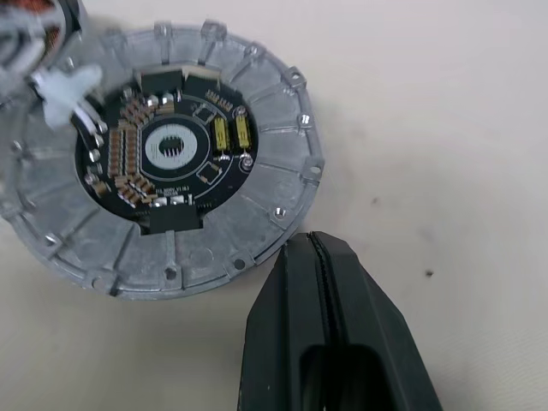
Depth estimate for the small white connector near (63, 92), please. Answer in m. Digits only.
0.102
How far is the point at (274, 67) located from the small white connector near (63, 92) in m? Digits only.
0.067
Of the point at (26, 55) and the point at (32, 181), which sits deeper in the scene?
point at (26, 55)
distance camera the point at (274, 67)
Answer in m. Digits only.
0.113
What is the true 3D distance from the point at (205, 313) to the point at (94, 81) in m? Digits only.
0.081
